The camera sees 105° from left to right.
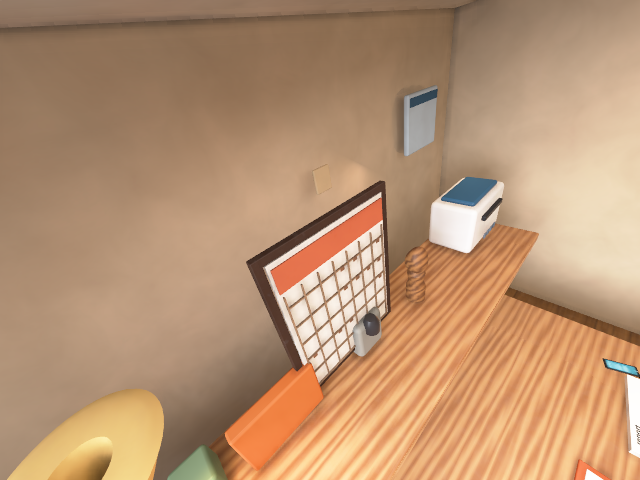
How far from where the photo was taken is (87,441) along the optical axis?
20.11 inches

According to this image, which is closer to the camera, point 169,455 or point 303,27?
point 303,27

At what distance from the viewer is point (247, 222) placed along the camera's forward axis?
4.977ft

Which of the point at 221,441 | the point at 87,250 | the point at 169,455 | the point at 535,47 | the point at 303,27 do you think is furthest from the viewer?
the point at 535,47

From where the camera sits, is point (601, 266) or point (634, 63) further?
point (601, 266)

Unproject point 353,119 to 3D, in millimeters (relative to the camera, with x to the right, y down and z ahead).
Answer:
(252, -907, 1847)

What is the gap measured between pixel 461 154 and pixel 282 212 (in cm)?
236.6

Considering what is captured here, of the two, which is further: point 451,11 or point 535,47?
point 451,11

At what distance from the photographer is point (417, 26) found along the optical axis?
200.9 centimetres

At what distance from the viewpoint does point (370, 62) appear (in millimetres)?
1790

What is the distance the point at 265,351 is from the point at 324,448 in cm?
101.3

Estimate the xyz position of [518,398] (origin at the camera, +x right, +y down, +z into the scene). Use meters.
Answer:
(1.274, 1.017, 1.575)

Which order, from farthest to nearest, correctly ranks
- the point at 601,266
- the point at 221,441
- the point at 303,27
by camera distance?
1. the point at 601,266
2. the point at 303,27
3. the point at 221,441

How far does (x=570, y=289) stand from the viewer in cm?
270.3

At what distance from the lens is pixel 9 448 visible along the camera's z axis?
107.7cm

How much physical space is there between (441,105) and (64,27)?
2914mm

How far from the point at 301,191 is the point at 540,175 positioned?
2.416 meters

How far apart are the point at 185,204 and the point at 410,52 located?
2151mm

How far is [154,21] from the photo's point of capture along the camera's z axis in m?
0.977

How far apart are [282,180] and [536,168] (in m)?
2.524

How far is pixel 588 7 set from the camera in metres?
1.756

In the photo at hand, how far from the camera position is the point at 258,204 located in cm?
153.0

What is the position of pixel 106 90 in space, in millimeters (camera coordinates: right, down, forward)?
(-823, -577, 946)
